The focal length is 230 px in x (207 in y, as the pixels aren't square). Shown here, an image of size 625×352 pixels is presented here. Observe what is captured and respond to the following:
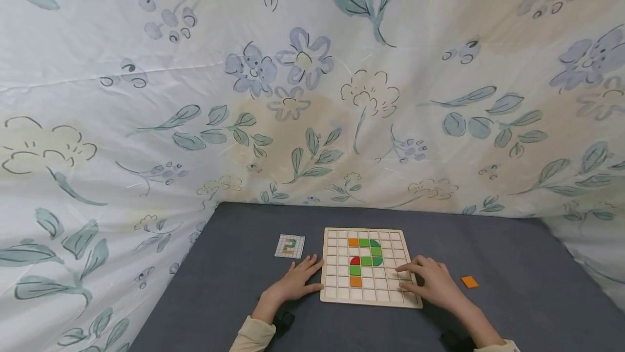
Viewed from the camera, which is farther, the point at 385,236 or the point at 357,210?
the point at 357,210

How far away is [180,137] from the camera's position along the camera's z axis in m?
0.465

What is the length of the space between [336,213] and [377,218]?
0.510 ft

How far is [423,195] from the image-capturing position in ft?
2.153

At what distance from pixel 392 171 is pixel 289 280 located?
382 mm

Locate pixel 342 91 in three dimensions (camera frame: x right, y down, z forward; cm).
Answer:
(6.5, -18.9, 46.4)

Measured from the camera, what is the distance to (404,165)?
1.901 feet

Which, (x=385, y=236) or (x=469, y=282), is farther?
(x=385, y=236)

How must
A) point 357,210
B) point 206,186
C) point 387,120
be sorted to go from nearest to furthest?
point 387,120 < point 206,186 < point 357,210

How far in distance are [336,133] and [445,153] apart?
267 mm

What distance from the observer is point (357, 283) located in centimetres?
54.7

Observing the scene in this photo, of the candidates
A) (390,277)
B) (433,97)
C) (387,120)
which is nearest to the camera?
(433,97)

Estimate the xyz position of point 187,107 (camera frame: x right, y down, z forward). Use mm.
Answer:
(-234, -146, 436)

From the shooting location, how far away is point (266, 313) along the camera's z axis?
431 mm

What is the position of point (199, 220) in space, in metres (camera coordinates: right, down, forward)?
(-0.342, 0.152, 0.706)

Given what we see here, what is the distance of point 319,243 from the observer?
2.133 ft

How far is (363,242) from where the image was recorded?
25.21 inches

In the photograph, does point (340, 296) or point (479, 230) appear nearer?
point (340, 296)

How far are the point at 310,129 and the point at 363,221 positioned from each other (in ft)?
1.369

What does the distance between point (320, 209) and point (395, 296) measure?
1.195 feet

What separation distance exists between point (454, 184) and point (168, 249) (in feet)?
2.532

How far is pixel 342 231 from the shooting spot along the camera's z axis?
67.4 cm

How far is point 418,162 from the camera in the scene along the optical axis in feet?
1.866
